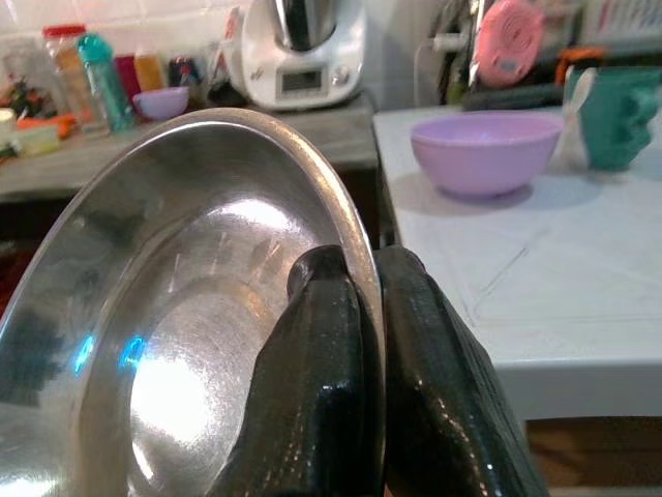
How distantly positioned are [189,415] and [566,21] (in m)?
0.948

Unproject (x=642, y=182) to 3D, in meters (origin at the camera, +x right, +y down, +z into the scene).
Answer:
(0.290, -0.056, 0.387)

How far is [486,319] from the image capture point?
248 mm

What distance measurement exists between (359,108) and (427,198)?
0.505m

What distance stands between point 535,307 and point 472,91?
583mm

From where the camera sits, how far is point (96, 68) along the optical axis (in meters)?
0.925

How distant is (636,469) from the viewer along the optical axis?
2.841ft

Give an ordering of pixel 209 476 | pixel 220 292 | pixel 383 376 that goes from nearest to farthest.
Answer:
pixel 383 376 → pixel 209 476 → pixel 220 292

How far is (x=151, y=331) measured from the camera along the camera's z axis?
0.164m

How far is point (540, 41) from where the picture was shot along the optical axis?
758mm

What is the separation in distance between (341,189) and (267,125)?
0.102 ft

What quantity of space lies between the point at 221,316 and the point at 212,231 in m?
0.033

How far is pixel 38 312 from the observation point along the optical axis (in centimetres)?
16.0

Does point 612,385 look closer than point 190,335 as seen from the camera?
No

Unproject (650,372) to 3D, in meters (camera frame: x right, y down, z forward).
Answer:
(0.155, 0.062, 0.203)

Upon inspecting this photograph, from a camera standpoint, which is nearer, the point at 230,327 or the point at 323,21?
the point at 230,327

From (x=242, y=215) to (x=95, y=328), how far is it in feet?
0.263

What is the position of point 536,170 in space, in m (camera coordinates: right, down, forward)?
(0.180, -0.064, 0.364)

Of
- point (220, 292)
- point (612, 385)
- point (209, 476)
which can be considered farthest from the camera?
point (612, 385)

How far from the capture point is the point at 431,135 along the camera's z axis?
1.453ft

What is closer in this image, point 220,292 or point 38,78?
point 220,292

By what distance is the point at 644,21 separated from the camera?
2.531 feet

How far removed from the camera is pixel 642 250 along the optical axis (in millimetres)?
291
